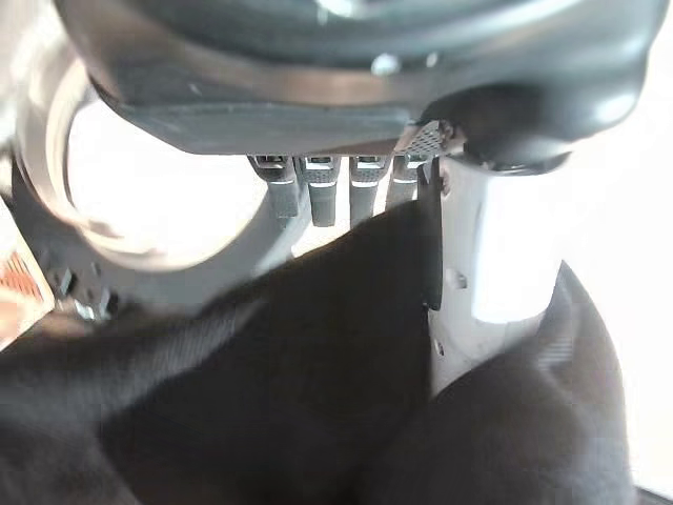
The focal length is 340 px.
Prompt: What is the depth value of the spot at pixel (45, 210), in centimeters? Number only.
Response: 38.6

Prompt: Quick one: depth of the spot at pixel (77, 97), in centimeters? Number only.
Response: 42.2

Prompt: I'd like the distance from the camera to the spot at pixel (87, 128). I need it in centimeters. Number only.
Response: 45.3

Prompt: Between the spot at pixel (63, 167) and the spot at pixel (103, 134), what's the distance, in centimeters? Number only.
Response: 6.7

